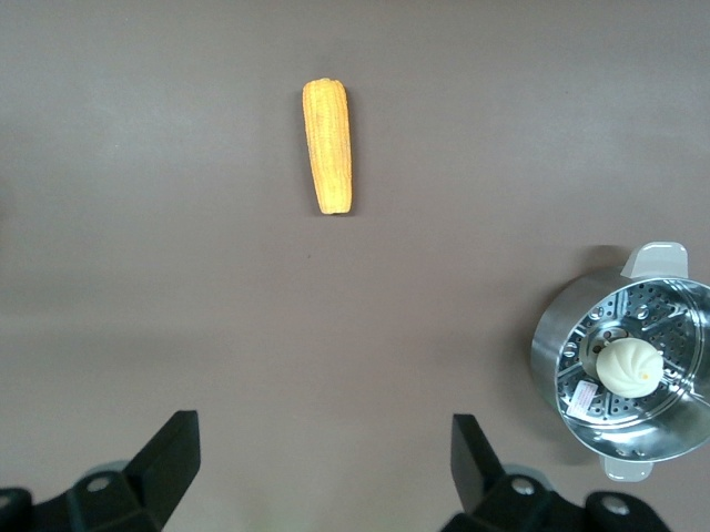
(1) How far from the camera would you say the corn at (324, 94) is?
Solution: 19.0 inches
(2) The corn at (324, 94), length end to end?
Solution: 6.0 inches
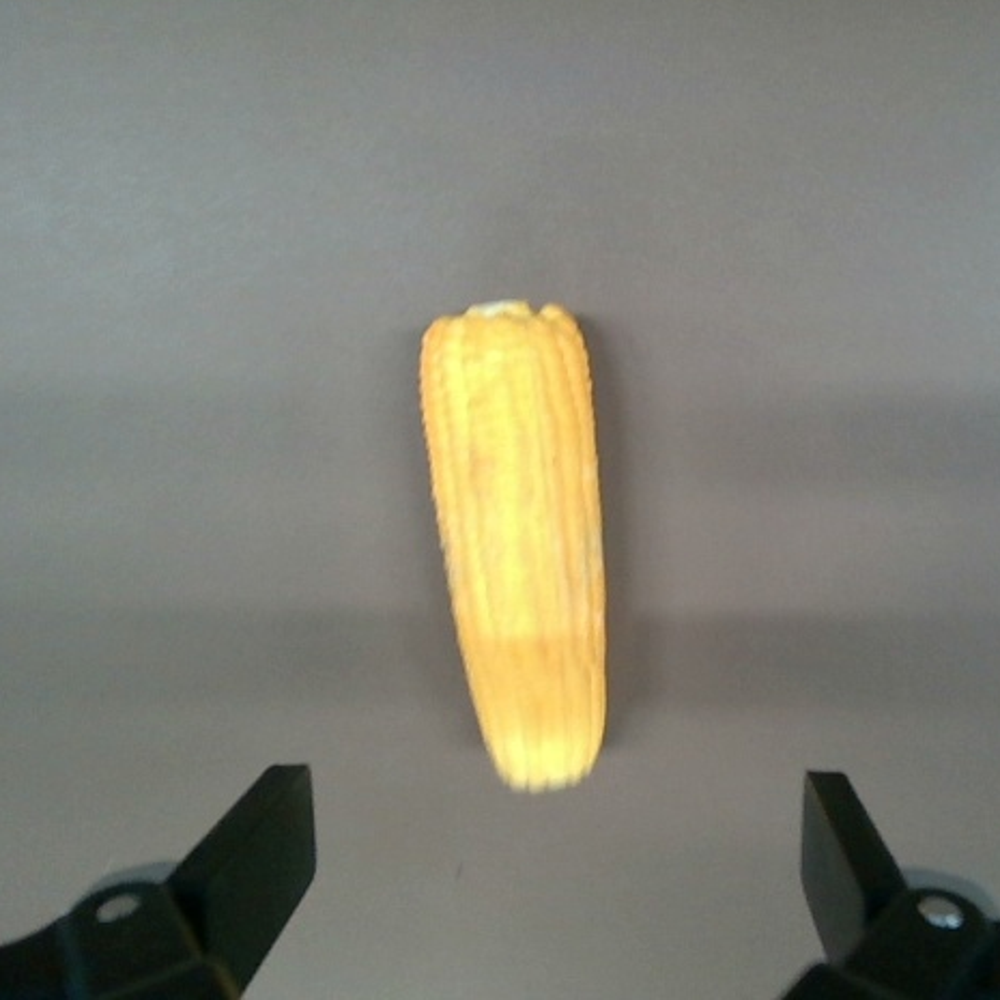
(3) How far from the camera would you say the corn at (502, 366) is?
Solution: 9.1 inches
